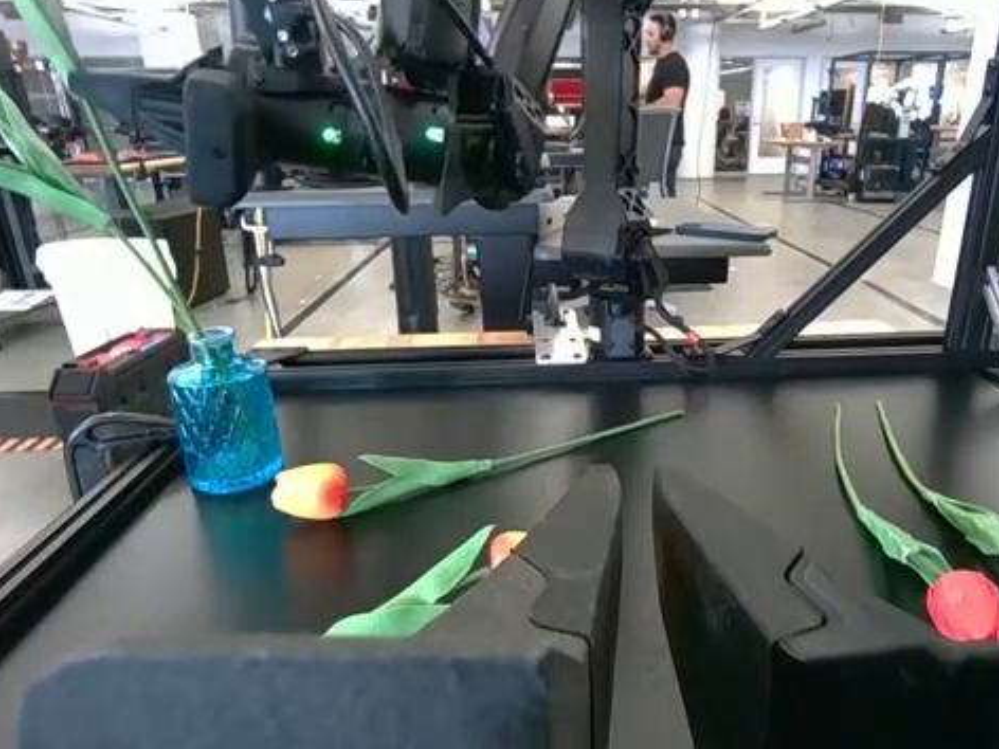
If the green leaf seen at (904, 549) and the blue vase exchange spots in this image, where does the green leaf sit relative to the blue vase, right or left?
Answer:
left
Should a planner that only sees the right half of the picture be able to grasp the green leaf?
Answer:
yes
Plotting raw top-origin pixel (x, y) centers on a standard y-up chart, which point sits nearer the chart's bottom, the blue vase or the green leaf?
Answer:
the blue vase
